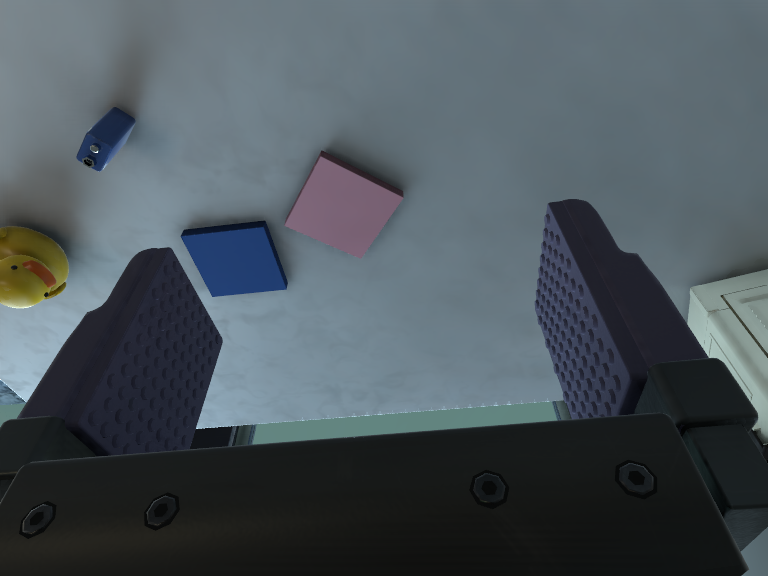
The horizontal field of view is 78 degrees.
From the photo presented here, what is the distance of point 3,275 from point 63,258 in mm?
57

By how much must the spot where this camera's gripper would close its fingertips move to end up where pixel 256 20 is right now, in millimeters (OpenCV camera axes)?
(-79, -174, 180)

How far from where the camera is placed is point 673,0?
0.306 meters

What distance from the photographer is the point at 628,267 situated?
93 millimetres

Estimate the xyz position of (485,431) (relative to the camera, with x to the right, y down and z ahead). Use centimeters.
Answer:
(1.4, 2.0, 6.5)

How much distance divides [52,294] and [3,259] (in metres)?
0.057

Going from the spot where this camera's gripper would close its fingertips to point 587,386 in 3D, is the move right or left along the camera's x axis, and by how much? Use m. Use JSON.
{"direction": "right", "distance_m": 0.047}

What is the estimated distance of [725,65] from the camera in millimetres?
333

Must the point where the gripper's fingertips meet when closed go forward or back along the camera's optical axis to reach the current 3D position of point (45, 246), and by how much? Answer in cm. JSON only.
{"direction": "forward", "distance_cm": 28.0}

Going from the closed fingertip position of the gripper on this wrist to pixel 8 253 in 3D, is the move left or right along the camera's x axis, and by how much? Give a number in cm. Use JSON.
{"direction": "left", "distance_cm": 30.9}

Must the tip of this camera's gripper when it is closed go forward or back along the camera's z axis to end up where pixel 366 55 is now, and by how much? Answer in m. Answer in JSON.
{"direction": "forward", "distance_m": 0.196}

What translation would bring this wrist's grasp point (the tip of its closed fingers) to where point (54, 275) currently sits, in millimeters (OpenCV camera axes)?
(-287, -9, 288)

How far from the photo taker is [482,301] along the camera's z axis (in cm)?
49.2

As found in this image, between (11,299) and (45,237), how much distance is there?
64 millimetres

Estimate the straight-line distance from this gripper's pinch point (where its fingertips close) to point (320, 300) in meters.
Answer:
0.363

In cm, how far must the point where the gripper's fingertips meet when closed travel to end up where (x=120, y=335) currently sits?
6.1

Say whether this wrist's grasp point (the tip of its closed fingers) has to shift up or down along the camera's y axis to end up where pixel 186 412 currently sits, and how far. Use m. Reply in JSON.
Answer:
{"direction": "down", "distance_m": 0.034}

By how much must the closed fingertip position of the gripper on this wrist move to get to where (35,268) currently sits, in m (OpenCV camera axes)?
(-0.277, -0.013, 0.253)

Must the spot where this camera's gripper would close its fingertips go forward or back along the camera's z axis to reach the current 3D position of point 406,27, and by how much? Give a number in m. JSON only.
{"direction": "forward", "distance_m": 0.184}

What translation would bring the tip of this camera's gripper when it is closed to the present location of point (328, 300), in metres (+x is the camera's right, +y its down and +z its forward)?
(-0.052, 0.015, 0.358)
